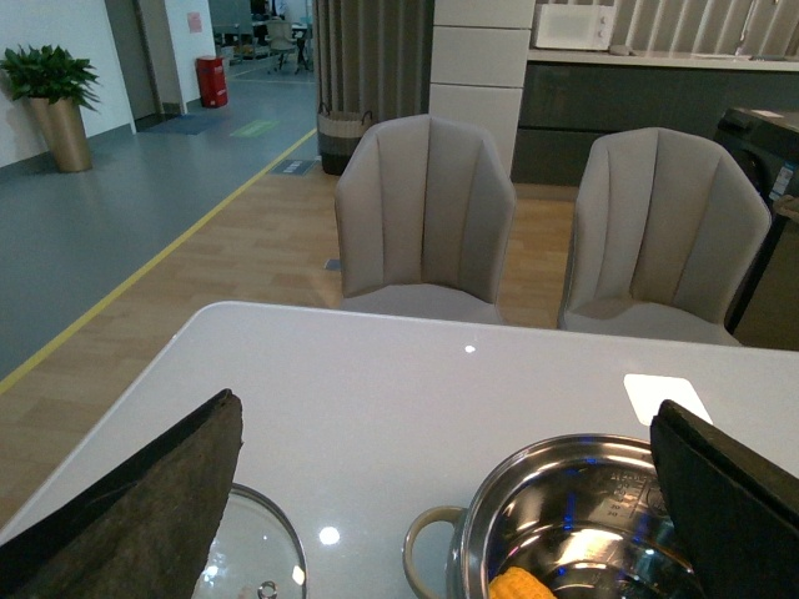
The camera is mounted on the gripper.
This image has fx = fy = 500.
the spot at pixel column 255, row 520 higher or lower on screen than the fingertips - lower
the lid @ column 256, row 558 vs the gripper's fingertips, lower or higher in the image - lower
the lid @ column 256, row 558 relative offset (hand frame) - left by 13.8cm, down by 35.7cm, forward by 19.9cm
